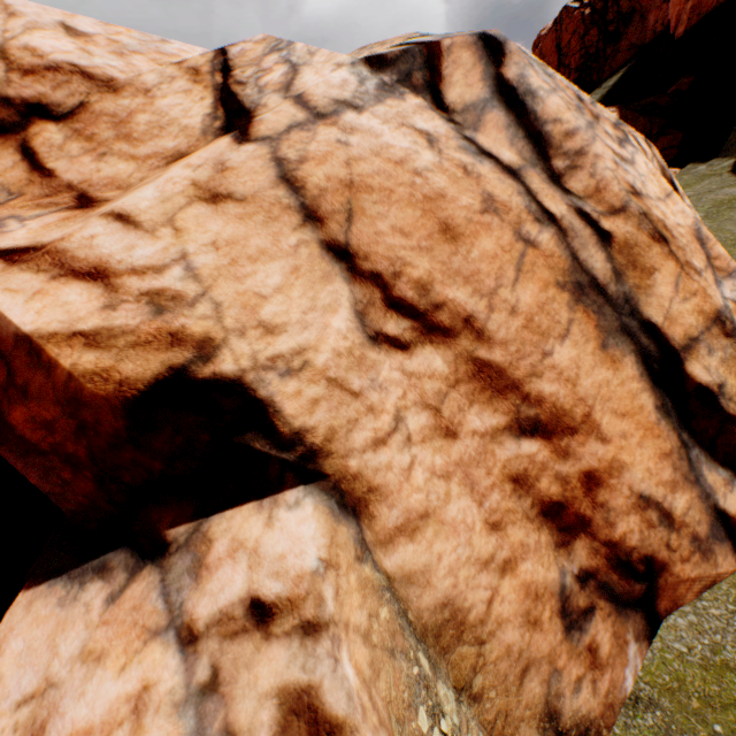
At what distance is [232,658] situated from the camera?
212cm

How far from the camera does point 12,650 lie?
2.45m

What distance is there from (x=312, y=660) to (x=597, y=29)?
55.4 metres

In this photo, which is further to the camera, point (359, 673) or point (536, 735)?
point (536, 735)

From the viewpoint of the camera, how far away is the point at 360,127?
4.13 meters

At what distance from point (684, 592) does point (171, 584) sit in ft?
17.6

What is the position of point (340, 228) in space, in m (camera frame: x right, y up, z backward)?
(-0.27, 1.37, -3.62)

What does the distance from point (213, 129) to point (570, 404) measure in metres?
5.17

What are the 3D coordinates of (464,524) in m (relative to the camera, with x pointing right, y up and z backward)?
(0.87, -1.43, -3.35)

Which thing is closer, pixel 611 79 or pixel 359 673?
pixel 359 673

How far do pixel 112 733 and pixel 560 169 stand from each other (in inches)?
265

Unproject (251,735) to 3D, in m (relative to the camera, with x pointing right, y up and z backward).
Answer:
(-0.60, -1.88, -1.88)

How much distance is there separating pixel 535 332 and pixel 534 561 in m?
2.36

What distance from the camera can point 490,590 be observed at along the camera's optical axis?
334 centimetres

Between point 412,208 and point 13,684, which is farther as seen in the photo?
point 412,208

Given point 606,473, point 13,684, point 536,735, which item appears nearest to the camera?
point 13,684

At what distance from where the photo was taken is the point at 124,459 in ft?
9.14

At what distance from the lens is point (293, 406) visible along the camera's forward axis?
296cm

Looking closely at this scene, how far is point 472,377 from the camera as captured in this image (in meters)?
3.81

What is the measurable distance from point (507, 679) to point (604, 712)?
51.8 inches

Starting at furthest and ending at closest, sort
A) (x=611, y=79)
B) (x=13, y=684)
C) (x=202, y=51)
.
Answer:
(x=611, y=79) > (x=202, y=51) > (x=13, y=684)

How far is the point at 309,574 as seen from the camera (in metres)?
2.35

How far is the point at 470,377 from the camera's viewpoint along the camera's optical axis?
12.5ft
